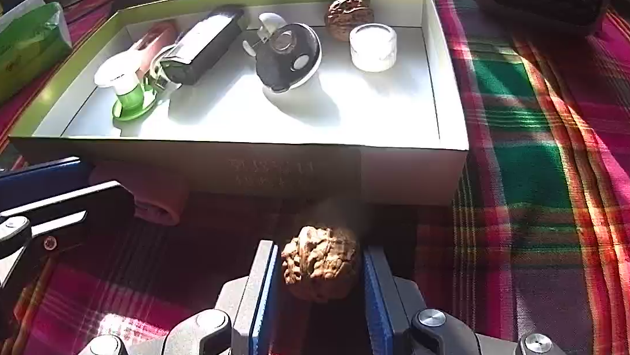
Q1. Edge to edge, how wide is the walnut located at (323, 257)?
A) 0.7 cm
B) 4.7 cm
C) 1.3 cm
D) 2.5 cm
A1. D

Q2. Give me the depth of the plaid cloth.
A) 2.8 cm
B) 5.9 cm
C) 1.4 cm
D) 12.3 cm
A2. D

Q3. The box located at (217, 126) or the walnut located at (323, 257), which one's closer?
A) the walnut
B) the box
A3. A

